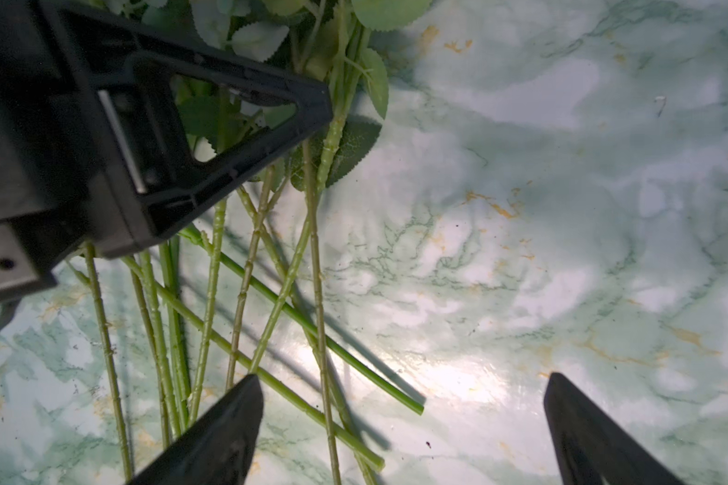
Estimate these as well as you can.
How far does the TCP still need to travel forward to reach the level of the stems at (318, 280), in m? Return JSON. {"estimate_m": 0.083}
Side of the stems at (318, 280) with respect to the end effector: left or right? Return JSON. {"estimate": "left"}
